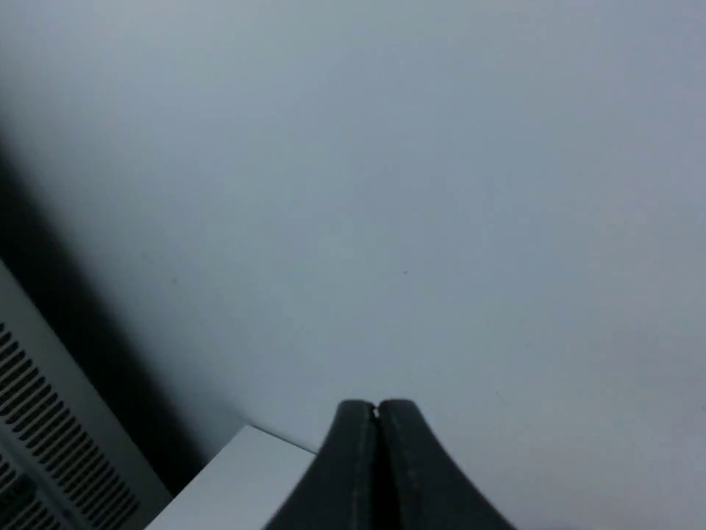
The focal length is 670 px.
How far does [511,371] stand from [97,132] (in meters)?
0.49

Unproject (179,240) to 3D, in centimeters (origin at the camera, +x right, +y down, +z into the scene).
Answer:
(-19.5, -2.8, 75.5)

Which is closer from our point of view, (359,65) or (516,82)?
(516,82)

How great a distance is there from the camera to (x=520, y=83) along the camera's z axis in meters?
0.38

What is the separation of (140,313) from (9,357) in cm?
30.1

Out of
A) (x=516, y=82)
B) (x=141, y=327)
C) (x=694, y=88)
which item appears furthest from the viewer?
(x=141, y=327)

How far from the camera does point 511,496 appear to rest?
0.66 m

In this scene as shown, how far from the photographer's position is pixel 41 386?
1.14 metres

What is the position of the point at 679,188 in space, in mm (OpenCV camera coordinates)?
(175, -41, 360)

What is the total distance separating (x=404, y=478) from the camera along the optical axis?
0.287 feet

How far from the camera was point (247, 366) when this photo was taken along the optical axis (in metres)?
0.85

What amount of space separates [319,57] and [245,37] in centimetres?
6.9

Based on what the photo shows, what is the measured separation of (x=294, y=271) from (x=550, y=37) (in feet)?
1.18

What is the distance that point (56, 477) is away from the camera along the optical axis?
1158 mm

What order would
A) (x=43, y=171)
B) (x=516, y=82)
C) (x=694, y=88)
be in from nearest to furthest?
1. (x=694, y=88)
2. (x=516, y=82)
3. (x=43, y=171)

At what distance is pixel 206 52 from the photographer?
0.53 m

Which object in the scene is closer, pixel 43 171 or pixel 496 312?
pixel 496 312

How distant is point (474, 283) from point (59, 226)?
0.68 meters

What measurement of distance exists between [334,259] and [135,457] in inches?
34.62

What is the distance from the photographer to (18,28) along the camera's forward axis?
2.237 feet

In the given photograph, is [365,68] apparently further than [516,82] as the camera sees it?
Yes

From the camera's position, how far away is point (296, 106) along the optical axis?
0.50m

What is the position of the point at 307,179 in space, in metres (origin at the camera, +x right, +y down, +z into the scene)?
(-0.037, -0.070, 0.548)
